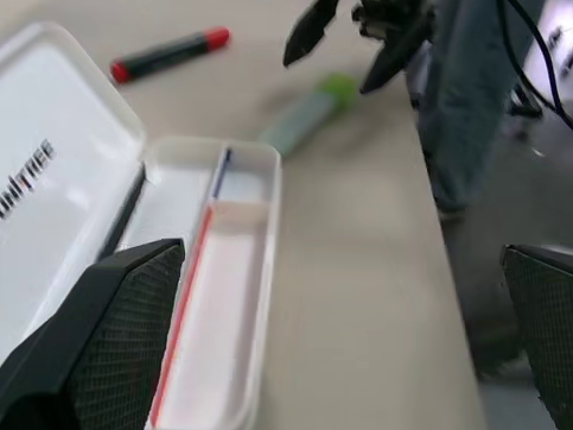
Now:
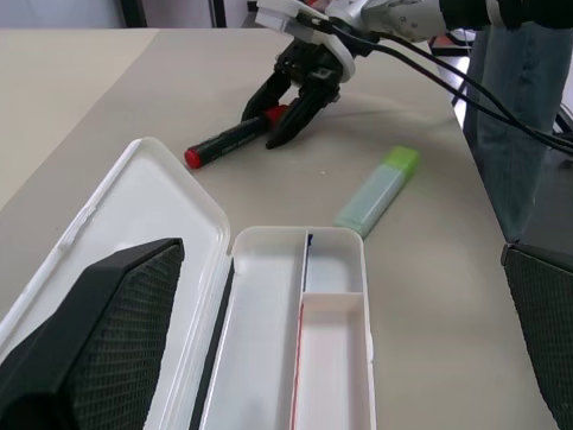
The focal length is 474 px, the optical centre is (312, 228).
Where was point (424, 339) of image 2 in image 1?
[329, 251]
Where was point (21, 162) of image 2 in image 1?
out of view
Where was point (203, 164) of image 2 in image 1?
[130, 78]
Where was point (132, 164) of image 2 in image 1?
[32, 50]
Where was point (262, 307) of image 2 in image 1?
[170, 213]
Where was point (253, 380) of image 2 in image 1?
hidden
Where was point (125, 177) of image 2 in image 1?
[20, 60]
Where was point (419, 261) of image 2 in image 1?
[337, 182]
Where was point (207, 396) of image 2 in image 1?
hidden
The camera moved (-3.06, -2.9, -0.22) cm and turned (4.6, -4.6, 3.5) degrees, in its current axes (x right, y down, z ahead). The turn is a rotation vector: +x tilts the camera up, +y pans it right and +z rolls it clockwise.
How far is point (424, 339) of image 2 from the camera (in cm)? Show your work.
Same point in image 1: (329, 251)
Lens distortion: small
With the camera's turn undone = (329, 251) rotated by (-4.6, 4.6, -3.5) degrees = (370, 287)
Disparity in x = 370 - 424 = -54 px
Pixels from centre = 370 - 312 = 58 px
Depth = (focal length * move right - pixels from centre * move ahead) / disparity = (474 * (-3.06) - 58 * (-0.22)) / (-54) = (-1450.44 - (-12.76)) / (-54) = -1437.68 / (-54) = 26.6 cm
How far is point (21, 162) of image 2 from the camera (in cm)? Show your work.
Same point in image 1: out of view, so can't triangulate
Depth by eye ≈ 43.4 cm
